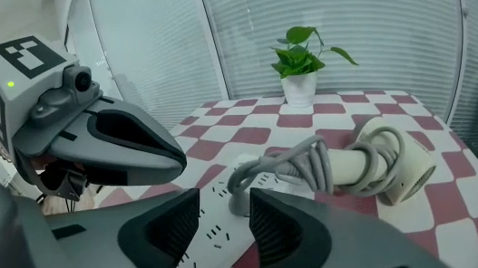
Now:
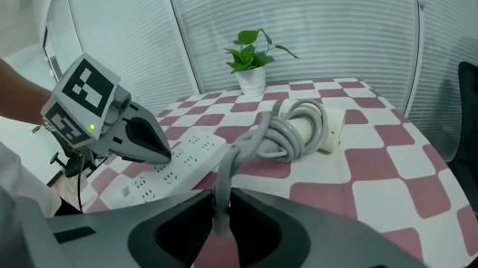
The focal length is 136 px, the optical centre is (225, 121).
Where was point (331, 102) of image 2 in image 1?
[393, 121]
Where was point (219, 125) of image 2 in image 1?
[268, 144]
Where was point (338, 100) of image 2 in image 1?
[399, 119]
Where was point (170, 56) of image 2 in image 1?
[197, 56]
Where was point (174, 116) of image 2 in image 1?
[202, 125]
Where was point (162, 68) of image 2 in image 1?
[187, 69]
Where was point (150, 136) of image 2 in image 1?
moved
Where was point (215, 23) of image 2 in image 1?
[251, 19]
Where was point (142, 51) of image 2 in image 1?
[165, 49]
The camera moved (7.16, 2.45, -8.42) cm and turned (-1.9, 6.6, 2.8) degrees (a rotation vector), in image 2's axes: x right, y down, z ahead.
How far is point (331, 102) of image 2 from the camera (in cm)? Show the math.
In image 1: (393, 121)
Lens distortion: too large to triangulate
Depth by eye ≈ 31.4 cm
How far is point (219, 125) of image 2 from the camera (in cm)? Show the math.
In image 1: (268, 144)
Lens distortion: small
With the camera's turn undone = (268, 144) rotated by (1.9, -6.6, -2.8) degrees = (252, 137)
Disparity in x = 252 − 219 = 33 px
Pixels from centre = 252 − 225 = 27 px
Depth = (focal length × move right − pixels from centre × move ahead) ÷ disparity = (136 × 7.16 − 27 × (-8.42)) ÷ 33 = (973.76 − (-227.34)) ÷ 33 = 1201.1 ÷ 33 = 36.4 cm
